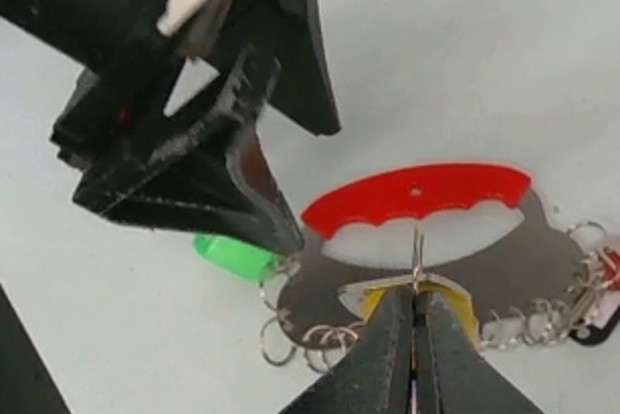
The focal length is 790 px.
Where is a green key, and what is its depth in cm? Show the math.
Pixel: (235, 261)
Opposite edges: (194, 240), (267, 269)
Apparent span = √((267 − 194)² + (269 − 240)²) = 79 px
Physical span ≈ 4.1 cm
Distance from the camera = focal length × physical span / apparent span = 790 × 4.1 / 79 = 41.0 cm
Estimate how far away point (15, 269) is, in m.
0.40
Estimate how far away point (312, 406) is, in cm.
9.0
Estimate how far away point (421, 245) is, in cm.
39.6
